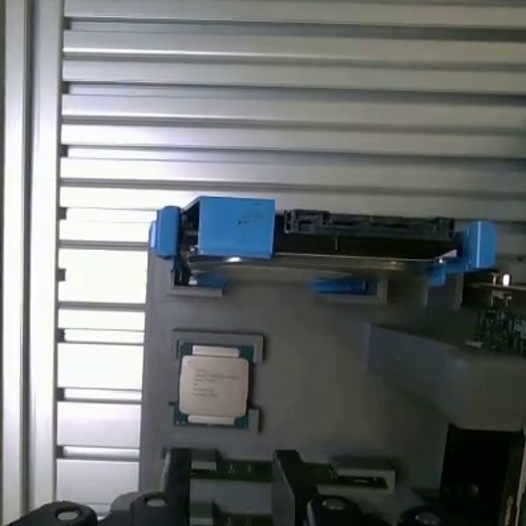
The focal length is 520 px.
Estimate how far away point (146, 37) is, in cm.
33.1
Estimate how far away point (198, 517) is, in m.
0.323
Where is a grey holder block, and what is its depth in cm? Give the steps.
Location: (480, 389)
Endpoints: (439, 410), (456, 344)
Apparent span = √((456 - 439)² + (410 - 344)²) = 68 px
True span ≈ 2.8 cm
Depth = focal length × true span / apparent span = 520 × 2.8 / 68 = 21.4 cm
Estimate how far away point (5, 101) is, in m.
0.333
